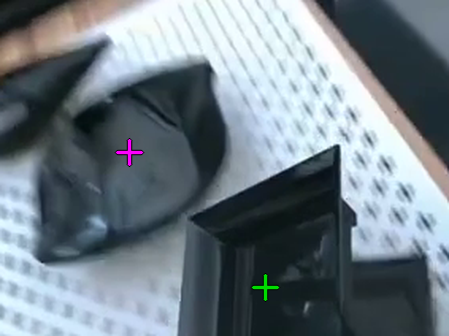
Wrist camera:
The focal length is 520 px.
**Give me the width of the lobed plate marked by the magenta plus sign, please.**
roughly 3.5 in

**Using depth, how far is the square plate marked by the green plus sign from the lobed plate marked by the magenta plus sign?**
roughly 4.5 in

